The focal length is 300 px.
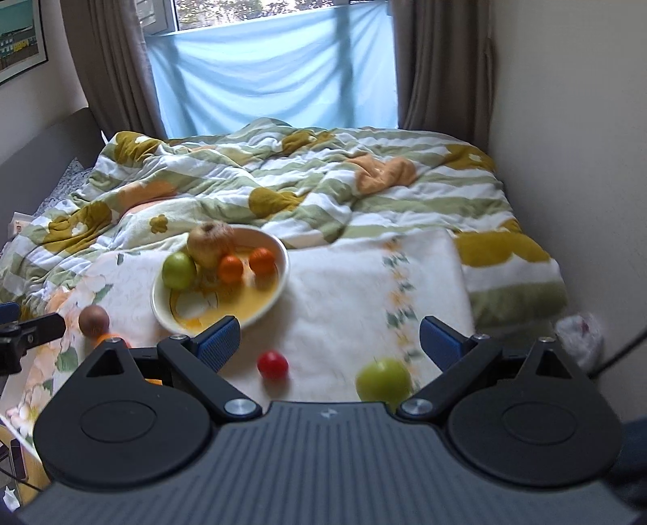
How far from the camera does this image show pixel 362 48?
1204mm

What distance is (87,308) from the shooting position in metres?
0.332

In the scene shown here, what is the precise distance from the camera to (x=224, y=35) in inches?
46.11

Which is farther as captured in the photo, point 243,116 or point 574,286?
point 243,116

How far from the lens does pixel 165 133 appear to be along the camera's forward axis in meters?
1.416

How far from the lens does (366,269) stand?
0.408 m

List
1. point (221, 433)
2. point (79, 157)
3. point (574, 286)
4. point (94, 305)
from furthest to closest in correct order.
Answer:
point (79, 157) → point (574, 286) → point (94, 305) → point (221, 433)

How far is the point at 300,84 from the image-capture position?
4.422 ft

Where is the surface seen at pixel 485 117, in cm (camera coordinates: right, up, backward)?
(70.0, 59.0, -111.5)

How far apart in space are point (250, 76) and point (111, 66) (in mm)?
785

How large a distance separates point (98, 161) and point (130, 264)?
2.989ft

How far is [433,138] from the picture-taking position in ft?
3.687

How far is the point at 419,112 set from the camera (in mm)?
1237

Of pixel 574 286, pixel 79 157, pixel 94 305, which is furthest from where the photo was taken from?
pixel 79 157

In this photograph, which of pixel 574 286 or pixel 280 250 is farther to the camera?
pixel 574 286

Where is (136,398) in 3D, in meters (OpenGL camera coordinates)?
(-0.043, -0.033, -0.052)

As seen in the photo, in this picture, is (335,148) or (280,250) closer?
(280,250)

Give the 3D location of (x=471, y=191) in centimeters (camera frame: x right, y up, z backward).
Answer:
(42.4, 17.3, -80.8)

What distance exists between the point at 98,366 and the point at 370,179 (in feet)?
2.870

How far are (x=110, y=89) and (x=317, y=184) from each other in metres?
1.335

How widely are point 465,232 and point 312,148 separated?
65.3 cm

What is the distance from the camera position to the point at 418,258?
41.0 centimetres

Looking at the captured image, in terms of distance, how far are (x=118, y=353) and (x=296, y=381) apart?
250 millimetres
